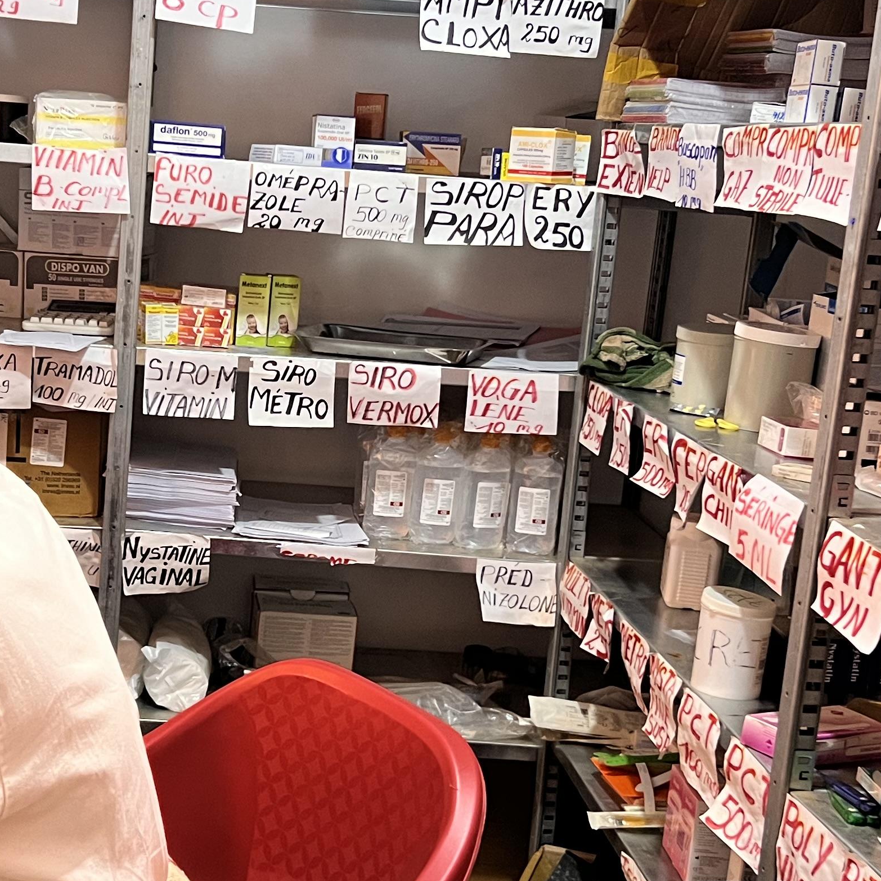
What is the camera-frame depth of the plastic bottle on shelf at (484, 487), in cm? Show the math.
Edge pixels: (490, 433), (481, 553)
True span across the view ~ 27.3 cm
Span in the image = sqrt((490 - 481)**2 + (553 - 433)**2) = 120 px
Focal length ~ 1580 px
Depth = focal length * true span / span in the image = 1580 * 27.3 / 120 = 359.4 cm
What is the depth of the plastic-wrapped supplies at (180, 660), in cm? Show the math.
Edge pixels: (174, 607), (173, 713)
True span across the view ~ 24.1 cm
Span in the image = sqrt((174 - 173)**2 + (713 - 607)**2) = 106 px
Depth = focal length * true span / span in the image = 1580 * 24.1 / 106 = 359.2 cm
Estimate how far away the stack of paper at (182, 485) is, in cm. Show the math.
Edge pixels: (127, 486), (237, 487)
True span across the view ~ 25.0 cm
Span in the image = sqrt((237 - 127)**2 + (487 - 486)**2) = 110 px
Depth = focal length * true span / span in the image = 1580 * 25.0 / 110 = 359.1 cm
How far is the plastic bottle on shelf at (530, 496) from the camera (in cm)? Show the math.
Edge pixels: (542, 436), (530, 554)
True span across the view ~ 26.7 cm
Span in the image = sqrt((542 - 530)**2 + (554 - 436)**2) = 119 px
Depth = focal length * true span / span in the image = 1580 * 26.7 / 119 = 354.5 cm
